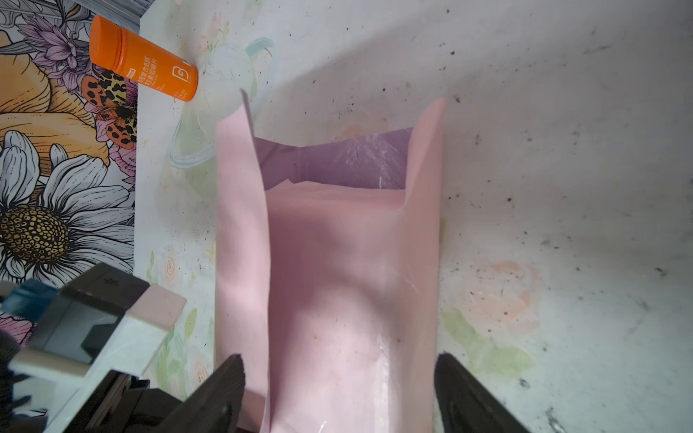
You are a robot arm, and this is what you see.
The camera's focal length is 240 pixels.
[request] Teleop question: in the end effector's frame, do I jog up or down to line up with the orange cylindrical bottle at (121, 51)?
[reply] It's up in the gripper's frame.
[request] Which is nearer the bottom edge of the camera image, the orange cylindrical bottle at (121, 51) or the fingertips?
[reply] The fingertips are nearer the bottom of the camera image than the orange cylindrical bottle at (121, 51).
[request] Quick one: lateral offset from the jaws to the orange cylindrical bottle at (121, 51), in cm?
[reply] Just about 26.3 cm to the left.
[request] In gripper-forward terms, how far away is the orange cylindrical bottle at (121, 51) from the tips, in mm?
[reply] 298 mm.
